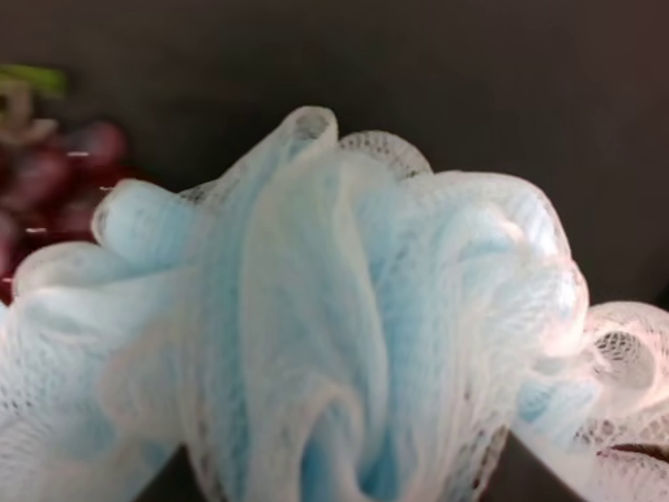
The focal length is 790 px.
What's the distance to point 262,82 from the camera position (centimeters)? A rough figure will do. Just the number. 34
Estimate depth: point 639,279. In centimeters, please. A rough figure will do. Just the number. 48
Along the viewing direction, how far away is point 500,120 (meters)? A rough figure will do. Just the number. 0.42
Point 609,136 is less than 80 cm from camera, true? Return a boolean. True
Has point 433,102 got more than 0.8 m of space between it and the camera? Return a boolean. False
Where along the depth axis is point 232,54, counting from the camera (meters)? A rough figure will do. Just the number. 0.33
